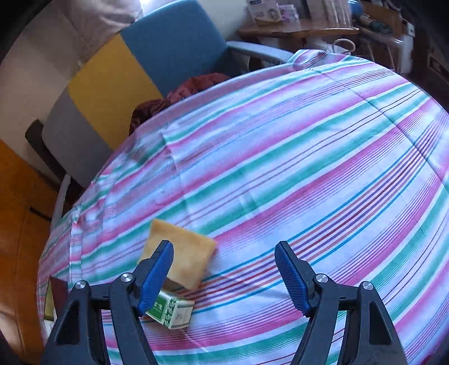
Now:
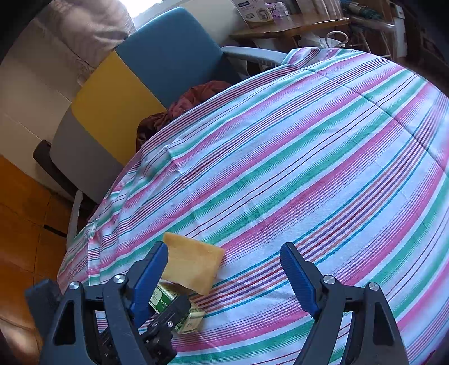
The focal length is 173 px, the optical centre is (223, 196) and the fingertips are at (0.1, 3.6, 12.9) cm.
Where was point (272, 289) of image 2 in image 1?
[266, 287]
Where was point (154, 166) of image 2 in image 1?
[146, 150]
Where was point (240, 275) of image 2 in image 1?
[232, 270]
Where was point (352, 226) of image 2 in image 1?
[353, 226]
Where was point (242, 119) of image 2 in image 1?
[244, 110]
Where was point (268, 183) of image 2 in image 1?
[267, 175]
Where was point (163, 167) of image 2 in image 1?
[156, 152]
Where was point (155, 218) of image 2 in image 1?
[143, 204]
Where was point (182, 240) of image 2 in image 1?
[172, 229]
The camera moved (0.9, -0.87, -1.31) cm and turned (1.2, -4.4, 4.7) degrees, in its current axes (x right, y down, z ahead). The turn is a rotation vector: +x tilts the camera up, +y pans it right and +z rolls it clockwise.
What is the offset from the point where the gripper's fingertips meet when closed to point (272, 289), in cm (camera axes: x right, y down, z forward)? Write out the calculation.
Match in image 1: (266, 287)
Lens distortion: large, but it has little effect on this depth
With the camera's turn undone = (266, 287) rotated by (-1.2, 4.4, -4.7) degrees = (289, 289)
Shift in x = 289 - 272 = 17 px
Pixels from centre = 289 - 223 = 66 px
Depth = (focal length · move right - pixels from centre · move ahead) / shift = (173 · 0.9 - 66 · (-1.31)) / 17 = (155.7 - (-86.46)) / 17 = 242.16 / 17 = 14.2 cm
Right of the camera ≈ 4.6 cm
Down from the camera ≈ 8.7 cm
Offset = (right, down, depth) - fingertips = (4.6, 8.7, 14.2) - (0.1, 3.6, 12.9) = (4.5, 5.1, 1.3) cm
Would closing now pinch that exact spot? no
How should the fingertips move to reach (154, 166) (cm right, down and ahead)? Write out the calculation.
Match in image 1: (146, 150)
Lens distortion: too large to triangulate
Estimated depth ≈ 31.3 cm
Right of the camera ≈ -13.4 cm
Down from the camera ≈ -5.9 cm
Offset = (right, down, depth) - fingertips = (-13.4, -5.9, 31.3) - (0.1, 3.6, 12.9) = (-13.5, -9.5, 18.4) cm
Would closing now pinch that exact spot? no
